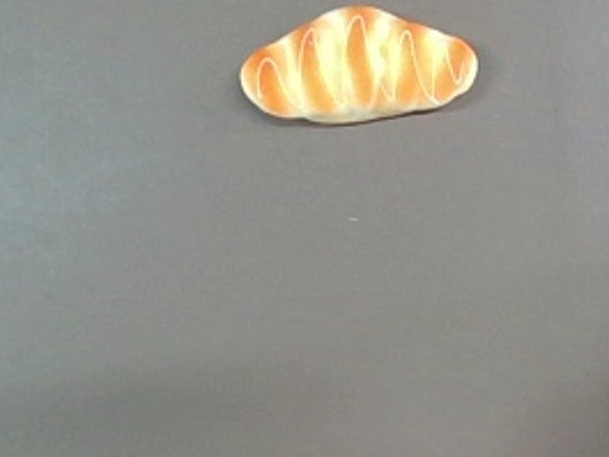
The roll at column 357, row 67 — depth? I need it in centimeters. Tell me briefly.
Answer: Somewhere near 50.3 cm.
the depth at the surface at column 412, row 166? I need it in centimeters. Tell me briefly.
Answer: Approximately 53.0 cm.
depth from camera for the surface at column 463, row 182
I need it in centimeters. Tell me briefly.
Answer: About 52.5 cm from the camera.
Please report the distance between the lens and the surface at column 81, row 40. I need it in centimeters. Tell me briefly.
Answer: 55.9 cm or so.
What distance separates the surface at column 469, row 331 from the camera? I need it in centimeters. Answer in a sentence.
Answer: It's roughly 52.8 cm from the lens.
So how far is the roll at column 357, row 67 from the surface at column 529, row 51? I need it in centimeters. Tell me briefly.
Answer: roughly 10.3 cm
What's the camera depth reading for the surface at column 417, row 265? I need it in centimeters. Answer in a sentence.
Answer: The camera is 53.2 cm from the surface at column 417, row 265.
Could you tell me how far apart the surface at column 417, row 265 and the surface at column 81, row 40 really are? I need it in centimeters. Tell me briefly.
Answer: Straight line: 23.4 cm.
